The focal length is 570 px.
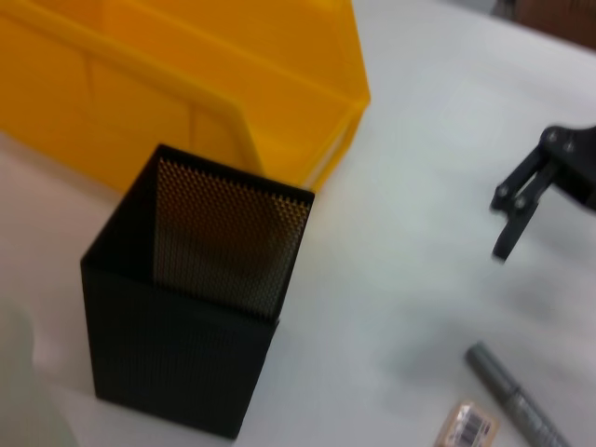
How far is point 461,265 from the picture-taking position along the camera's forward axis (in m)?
0.388

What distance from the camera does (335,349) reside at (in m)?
0.324

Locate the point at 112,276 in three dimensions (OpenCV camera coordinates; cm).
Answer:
(-6.2, 1.7, 19.7)

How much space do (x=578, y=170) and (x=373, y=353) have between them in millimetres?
146

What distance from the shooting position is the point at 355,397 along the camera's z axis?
30.7cm

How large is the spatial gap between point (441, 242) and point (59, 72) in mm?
265

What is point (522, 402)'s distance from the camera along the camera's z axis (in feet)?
1.026

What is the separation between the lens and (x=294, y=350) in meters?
0.318

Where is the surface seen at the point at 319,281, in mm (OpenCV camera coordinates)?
(18, 35, 354)

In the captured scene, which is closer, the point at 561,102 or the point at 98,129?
the point at 98,129

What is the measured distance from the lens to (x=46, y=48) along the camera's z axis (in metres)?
0.297

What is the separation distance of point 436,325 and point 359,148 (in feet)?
0.534

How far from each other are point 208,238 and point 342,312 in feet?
0.349

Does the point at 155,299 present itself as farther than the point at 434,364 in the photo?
No

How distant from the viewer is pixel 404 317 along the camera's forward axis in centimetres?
34.9

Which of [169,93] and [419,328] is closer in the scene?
[169,93]

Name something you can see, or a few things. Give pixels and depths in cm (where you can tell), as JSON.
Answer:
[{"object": "trash can", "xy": [187, 84], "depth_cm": 26.3}, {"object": "glue", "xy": [518, 400], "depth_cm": 31.3}, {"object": "black mesh pen holder", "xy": [187, 308]}]

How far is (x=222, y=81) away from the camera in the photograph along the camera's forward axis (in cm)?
41.4
